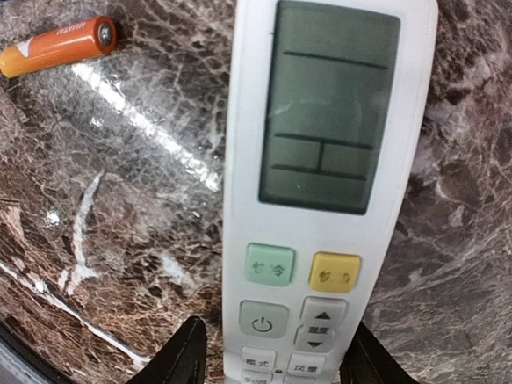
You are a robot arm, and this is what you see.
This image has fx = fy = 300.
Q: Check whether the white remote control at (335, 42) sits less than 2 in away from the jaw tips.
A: No
